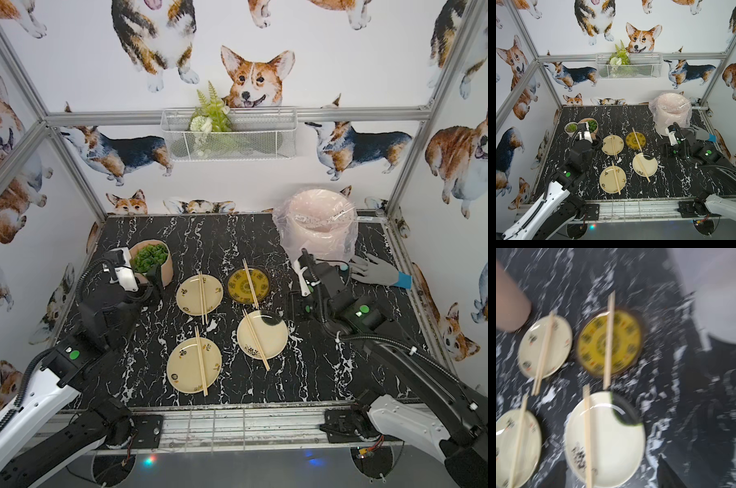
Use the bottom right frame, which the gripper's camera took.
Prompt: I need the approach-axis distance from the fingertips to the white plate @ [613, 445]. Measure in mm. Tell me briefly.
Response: I'd say 134 millimetres.

